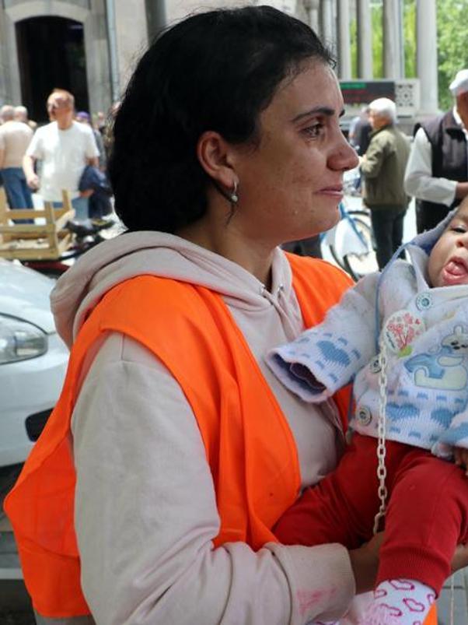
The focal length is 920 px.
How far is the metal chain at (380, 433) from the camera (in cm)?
163.4
